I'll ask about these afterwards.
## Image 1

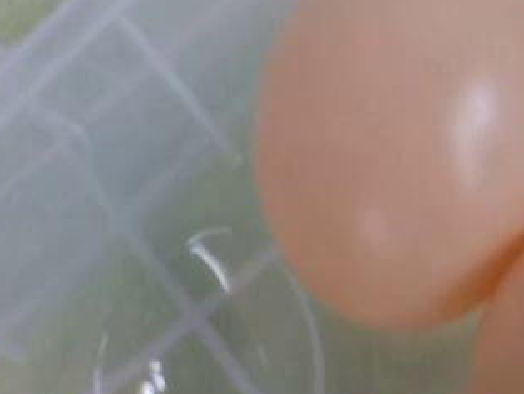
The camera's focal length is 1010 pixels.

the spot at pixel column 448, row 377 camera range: 17cm
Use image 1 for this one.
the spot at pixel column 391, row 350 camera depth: 18cm
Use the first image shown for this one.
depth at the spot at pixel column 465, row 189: 13cm
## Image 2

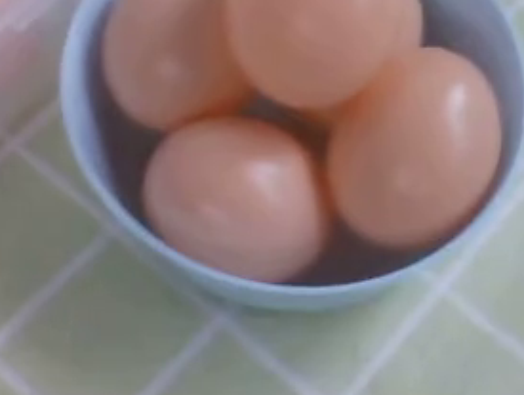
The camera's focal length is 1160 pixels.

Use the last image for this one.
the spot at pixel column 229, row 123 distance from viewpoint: 30cm
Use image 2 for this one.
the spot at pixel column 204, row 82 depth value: 29cm
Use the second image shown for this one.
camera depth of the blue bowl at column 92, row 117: 31cm
